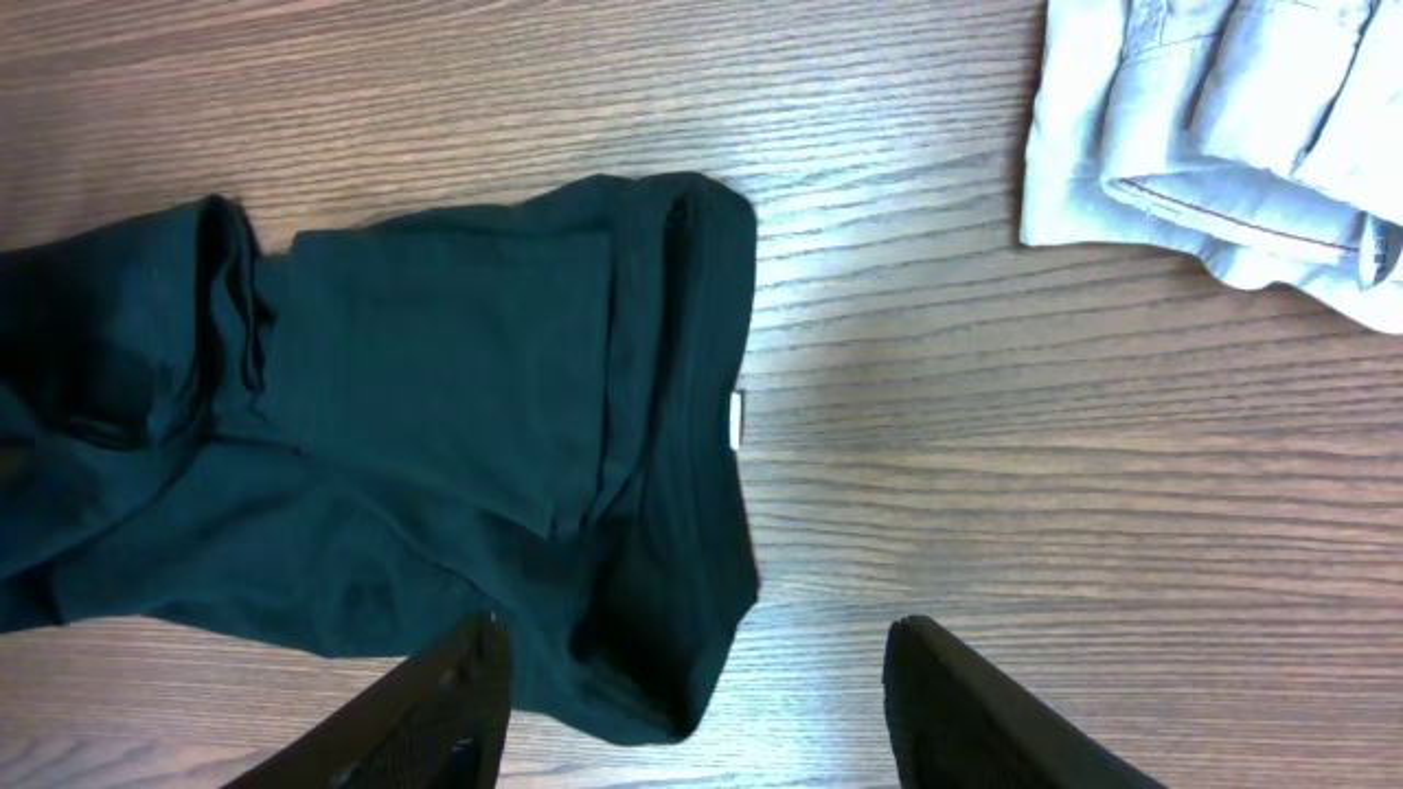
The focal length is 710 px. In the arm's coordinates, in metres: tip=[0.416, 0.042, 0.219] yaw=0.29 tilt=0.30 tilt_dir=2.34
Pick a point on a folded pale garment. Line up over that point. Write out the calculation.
Folded pale garment: pixel (1228, 110)
Spot straight below the gripper: (771, 390)
Offset right in the picture ≈ 0.128 m
Offset up in the picture ≈ 0.095 m
Picture right, in the arm's axes = (cos(yaw), sin(yaw)) = (cos(0.29), sin(0.29)) = (0.958, 0.286)
Picture up, in the arm's axes = (-sin(yaw), cos(yaw)) = (-0.286, 0.958)
Move = offset right * picture right + offset up * picture up = 0.128 * (0.958, 0.286) + 0.095 * (-0.286, 0.958) = (0.095, 0.128) m
Target = tip + move = (0.416, 0.042) + (0.095, 0.128) = (0.511, 0.170) m
Length of the move = sqrt(0.095^2 + 0.128^2) = 0.159 m
Lined up before moving (within 0.02 m)? 0.159 >= 0.02, so no
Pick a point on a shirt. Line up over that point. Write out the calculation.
Shirt: pixel (441, 417)
Spot straight below the gripper: (771, 390)
Offset right in the picture ≈ -0.141 m
Offset up in the picture ≈ -0.011 m
Picture right, in the arm's axes = (cos(yaw), sin(yaw)) = (cos(0.29), sin(0.29)) = (0.958, 0.286)
Picture up, in the arm's axes = (-sin(yaw), cos(yaw)) = (-0.286, 0.958)
Move = offset right * picture right + offset up * picture up = -0.141 * (0.958, 0.286) + (-0.011) * (-0.286, 0.958) = (-0.132, -0.051) m
Target = tip + move = (0.416, 0.042) + (-0.132, -0.051) = (0.284, -0.009) m
Length of the move = sqrt((-0.132)^2 + (-0.051)^2) = 0.142 m
Lined up before moving (within 0.02 m)? 0.142 >= 0.02, so no
